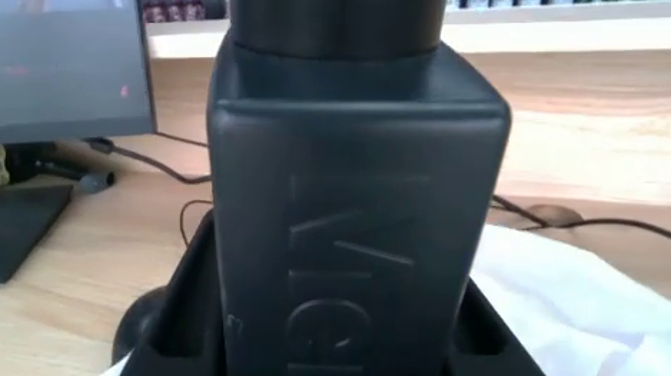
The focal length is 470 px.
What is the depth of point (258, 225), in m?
0.061
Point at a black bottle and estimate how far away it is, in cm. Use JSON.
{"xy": [358, 119], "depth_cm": 5.3}
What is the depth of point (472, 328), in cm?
9.1
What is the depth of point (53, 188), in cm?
53.8
